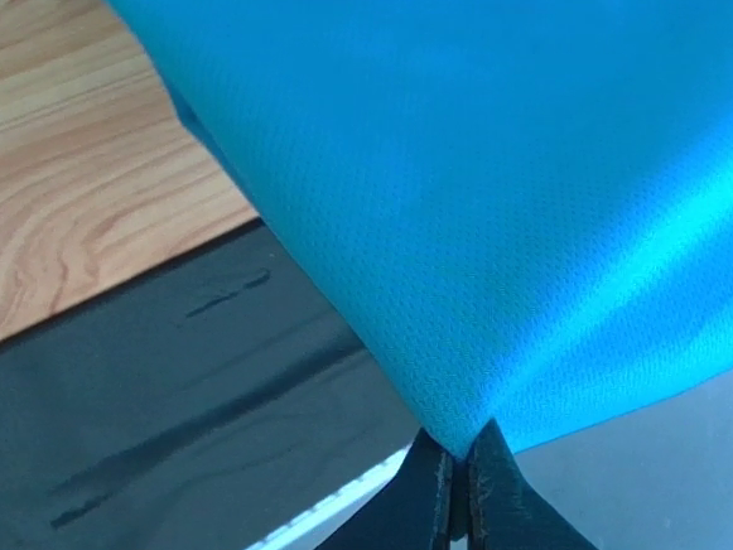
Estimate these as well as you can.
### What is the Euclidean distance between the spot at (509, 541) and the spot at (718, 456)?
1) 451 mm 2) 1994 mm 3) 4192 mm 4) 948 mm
1)

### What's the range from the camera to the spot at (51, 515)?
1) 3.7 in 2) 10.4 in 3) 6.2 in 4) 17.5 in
2)

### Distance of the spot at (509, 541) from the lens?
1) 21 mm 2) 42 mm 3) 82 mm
3)

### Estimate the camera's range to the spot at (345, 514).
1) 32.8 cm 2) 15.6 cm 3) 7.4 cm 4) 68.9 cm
1)

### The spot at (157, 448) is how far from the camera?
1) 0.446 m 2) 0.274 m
2)

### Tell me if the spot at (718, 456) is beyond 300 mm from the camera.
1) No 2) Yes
2)

